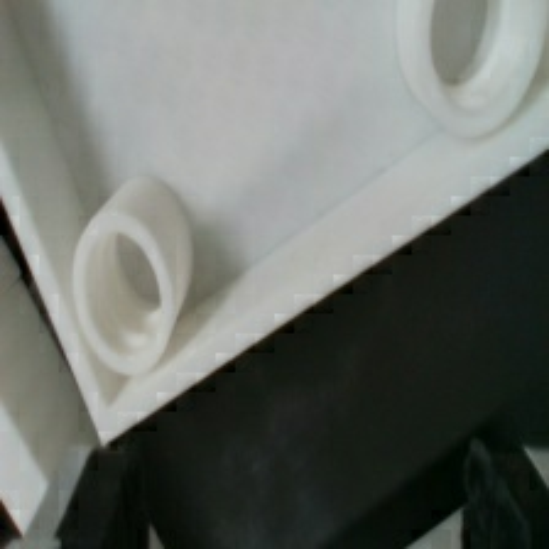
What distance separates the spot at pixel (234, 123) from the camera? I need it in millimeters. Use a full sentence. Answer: From the lens, the spot at pixel (234, 123) is about 132 millimeters away.
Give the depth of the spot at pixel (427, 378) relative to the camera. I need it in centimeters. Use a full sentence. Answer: Seen from the camera, the spot at pixel (427, 378) lies at a depth of 15.2 centimeters.
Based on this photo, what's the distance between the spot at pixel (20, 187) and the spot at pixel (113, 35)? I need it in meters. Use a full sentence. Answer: A string stretched from the spot at pixel (20, 187) to the spot at pixel (113, 35) would measure 0.040 meters.
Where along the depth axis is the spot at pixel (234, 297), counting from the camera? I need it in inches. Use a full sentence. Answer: Measured from the camera, the spot at pixel (234, 297) is 5.3 inches away.
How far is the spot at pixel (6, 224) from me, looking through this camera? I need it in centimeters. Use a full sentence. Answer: The z-distance from the camera to the spot at pixel (6, 224) is 14.6 centimeters.
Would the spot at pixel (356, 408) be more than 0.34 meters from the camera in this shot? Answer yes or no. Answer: No
